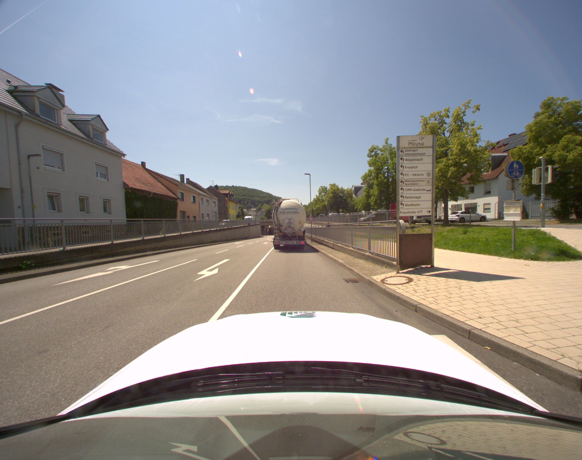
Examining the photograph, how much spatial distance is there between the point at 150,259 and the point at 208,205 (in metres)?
37.3

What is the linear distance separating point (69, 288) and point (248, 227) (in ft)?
150

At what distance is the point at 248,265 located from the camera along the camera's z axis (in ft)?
30.6

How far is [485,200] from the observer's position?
29973 mm

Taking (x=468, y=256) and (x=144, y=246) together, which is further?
(x=144, y=246)

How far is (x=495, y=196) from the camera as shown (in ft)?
93.5

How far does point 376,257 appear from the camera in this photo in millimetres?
7916

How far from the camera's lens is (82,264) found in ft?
30.1

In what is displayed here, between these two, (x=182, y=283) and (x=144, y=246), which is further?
(x=144, y=246)

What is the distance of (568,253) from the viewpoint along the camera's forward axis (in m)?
6.33

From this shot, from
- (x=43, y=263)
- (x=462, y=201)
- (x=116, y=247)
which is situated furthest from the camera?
(x=462, y=201)

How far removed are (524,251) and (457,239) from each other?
3753 millimetres

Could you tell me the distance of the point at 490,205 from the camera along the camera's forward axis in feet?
96.0

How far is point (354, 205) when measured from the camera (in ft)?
228

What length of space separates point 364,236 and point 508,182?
31.0 metres

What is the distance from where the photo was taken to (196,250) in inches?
701

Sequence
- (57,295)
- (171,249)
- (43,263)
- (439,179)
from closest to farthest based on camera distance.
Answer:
(57,295) < (43,263) < (439,179) < (171,249)

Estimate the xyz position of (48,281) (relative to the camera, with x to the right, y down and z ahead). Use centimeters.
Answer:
(-743, 158, 656)

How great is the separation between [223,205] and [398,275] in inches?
2504

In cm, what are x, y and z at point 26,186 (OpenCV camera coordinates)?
(-1596, -250, 1295)

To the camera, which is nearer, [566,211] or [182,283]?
[182,283]

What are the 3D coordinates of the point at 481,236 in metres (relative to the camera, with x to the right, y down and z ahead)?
(8.91, 0.36, 10.40)

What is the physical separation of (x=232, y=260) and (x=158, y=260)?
3.74m
